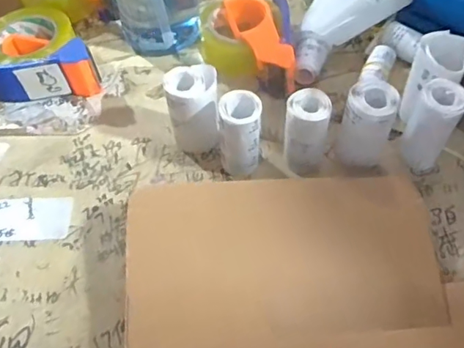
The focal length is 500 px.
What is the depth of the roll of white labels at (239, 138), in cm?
51.6
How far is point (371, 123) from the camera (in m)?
0.488
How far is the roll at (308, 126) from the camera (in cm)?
52.1
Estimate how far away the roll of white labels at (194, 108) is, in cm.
53.9
